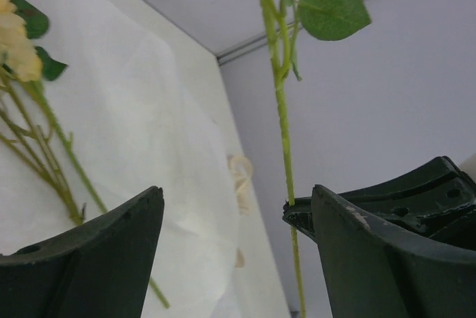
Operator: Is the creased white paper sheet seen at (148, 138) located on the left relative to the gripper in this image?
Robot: yes
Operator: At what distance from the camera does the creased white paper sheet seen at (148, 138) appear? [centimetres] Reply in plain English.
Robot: Depth: 39.2 centimetres.
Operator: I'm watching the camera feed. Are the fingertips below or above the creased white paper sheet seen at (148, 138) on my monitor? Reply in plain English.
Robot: The fingertips appear below the creased white paper sheet seen at (148, 138) in the image.
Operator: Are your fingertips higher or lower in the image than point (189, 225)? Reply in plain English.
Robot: The fingertips are higher in the image.
